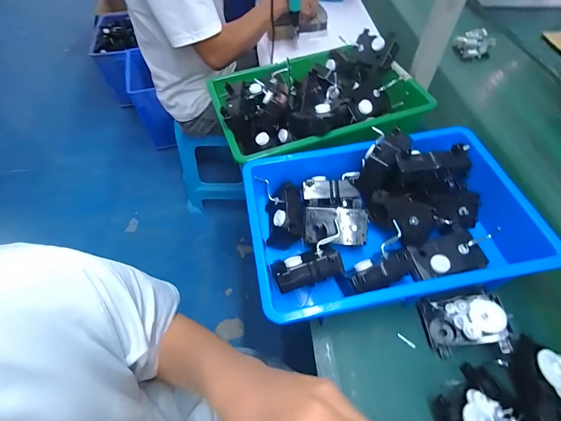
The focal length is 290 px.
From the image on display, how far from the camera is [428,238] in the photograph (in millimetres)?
466

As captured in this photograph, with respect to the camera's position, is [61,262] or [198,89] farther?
[198,89]

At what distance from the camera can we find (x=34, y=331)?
204 mm

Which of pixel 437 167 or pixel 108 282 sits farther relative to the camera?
pixel 437 167

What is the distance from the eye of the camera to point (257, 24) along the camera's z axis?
0.773 metres

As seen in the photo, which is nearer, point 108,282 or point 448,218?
point 108,282

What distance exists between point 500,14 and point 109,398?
58.92 inches

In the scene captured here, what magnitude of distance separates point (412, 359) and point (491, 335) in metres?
0.109

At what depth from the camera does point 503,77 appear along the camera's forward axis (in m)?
0.868

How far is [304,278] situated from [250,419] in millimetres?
218

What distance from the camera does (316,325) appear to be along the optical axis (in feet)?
1.447

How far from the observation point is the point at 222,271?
126.1 centimetres

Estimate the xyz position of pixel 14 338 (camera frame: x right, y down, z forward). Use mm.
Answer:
(-180, 87, 197)

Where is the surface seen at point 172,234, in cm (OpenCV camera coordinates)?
(-51.0, 11.1, 137.9)

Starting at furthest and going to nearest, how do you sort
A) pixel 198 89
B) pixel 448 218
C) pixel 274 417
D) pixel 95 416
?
pixel 198 89 > pixel 448 218 > pixel 95 416 > pixel 274 417

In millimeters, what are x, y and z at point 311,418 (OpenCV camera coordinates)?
(21, 139, 195)

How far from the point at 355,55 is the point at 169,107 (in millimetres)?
614

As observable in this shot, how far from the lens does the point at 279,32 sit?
2.897ft

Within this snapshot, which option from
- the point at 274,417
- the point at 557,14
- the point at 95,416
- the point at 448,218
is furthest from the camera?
the point at 557,14

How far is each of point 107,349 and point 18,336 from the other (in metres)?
0.067

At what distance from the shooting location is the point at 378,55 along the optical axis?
2.127ft

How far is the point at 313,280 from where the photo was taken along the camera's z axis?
0.430 metres

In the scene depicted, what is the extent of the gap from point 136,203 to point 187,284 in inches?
22.15
